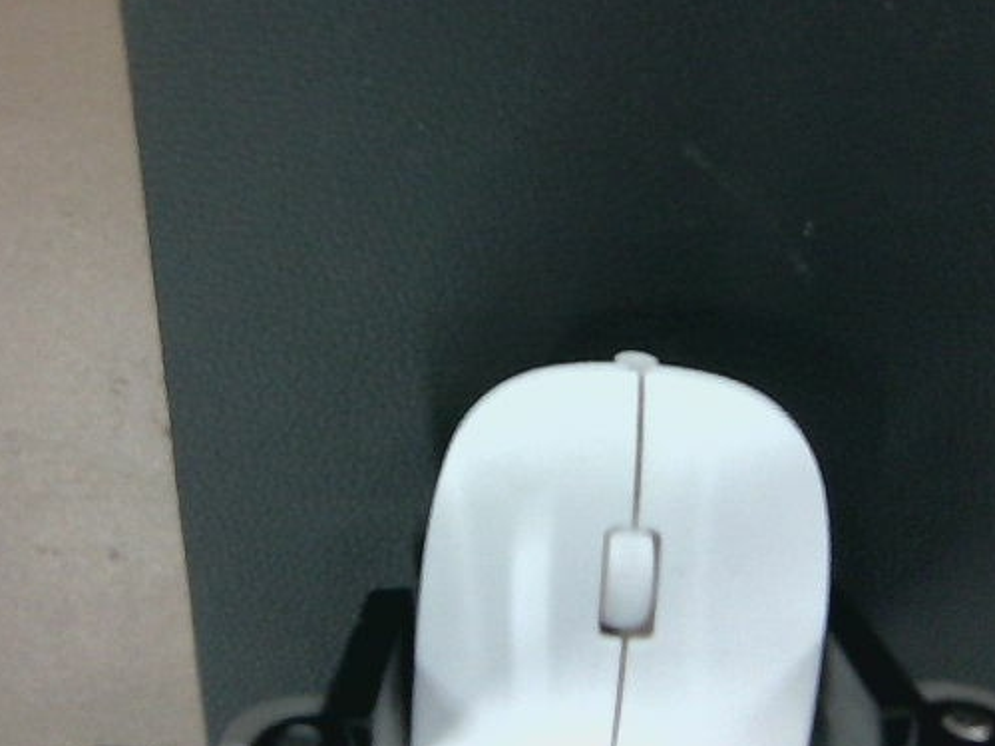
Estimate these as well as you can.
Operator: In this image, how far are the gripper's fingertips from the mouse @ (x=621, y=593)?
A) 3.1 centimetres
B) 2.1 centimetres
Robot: A
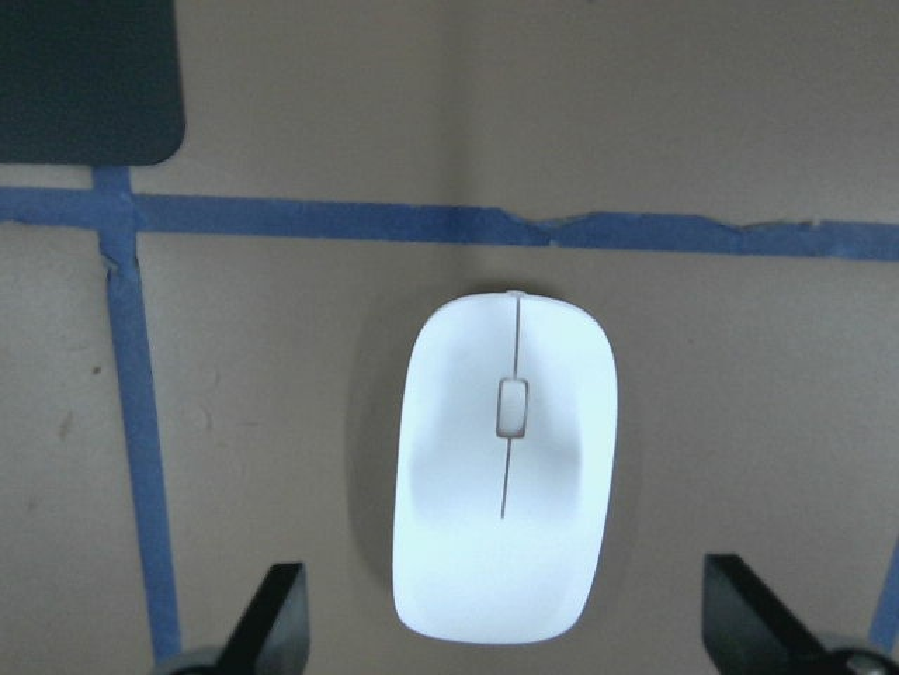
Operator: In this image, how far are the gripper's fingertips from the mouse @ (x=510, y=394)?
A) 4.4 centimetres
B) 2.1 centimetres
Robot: A
